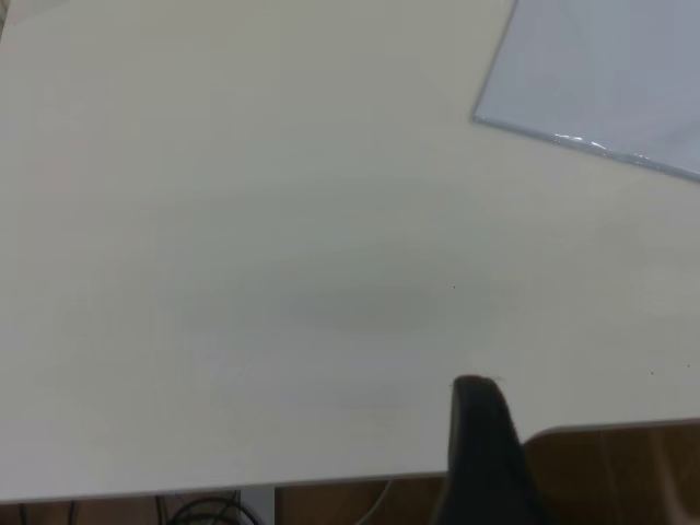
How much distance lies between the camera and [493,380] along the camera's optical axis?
18.72 inches

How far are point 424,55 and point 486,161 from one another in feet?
0.41

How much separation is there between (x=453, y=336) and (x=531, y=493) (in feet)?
1.33

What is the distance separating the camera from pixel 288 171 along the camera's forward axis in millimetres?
557

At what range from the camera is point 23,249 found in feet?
1.75

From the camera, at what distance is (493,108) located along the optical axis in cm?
57.4

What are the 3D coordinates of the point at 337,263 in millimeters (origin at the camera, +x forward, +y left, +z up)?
(520, 16, 6)

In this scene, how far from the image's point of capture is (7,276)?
0.52 meters

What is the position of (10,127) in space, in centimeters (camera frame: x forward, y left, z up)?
(58.6, 30.0, 12.4)

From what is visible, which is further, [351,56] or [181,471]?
[351,56]

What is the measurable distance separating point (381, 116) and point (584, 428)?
0.982 feet

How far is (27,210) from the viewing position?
549 millimetres

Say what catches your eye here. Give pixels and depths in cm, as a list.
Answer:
- bag [614,77]: 58.2 cm

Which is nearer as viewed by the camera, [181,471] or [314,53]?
[181,471]

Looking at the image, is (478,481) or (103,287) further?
(103,287)

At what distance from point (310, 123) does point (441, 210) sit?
0.14 m

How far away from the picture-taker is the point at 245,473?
45.4 cm

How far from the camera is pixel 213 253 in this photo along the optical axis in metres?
0.53
